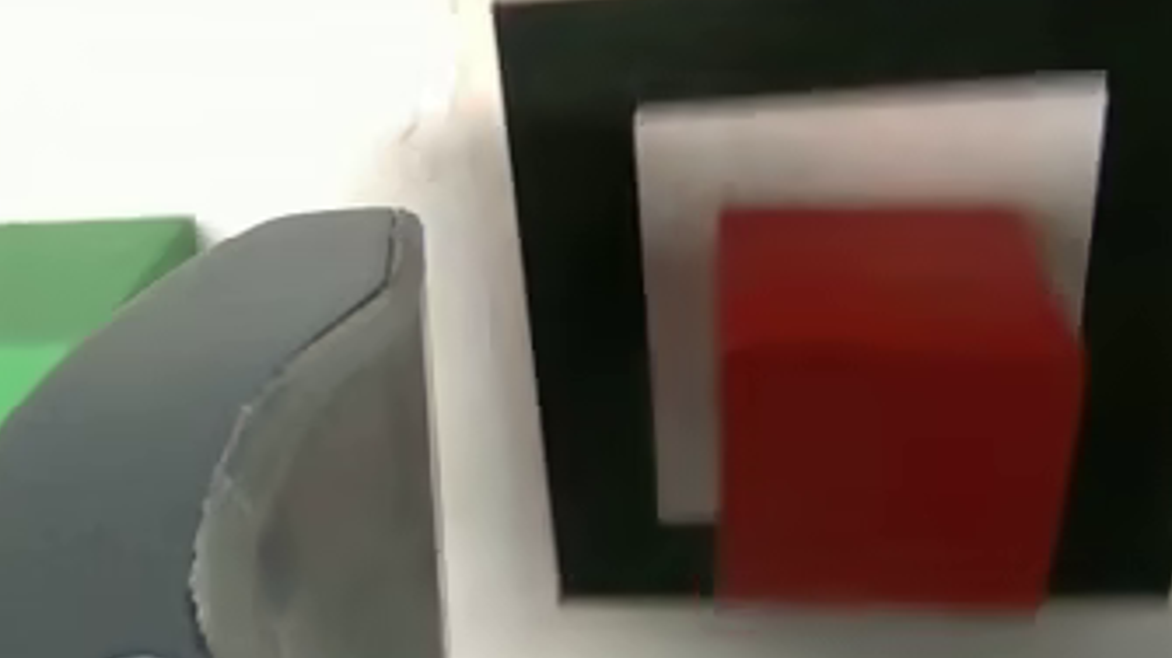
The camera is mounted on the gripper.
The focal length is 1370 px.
Compared to 1 inch, is the red cube at x=897, y=348 wider? True or false? -> True
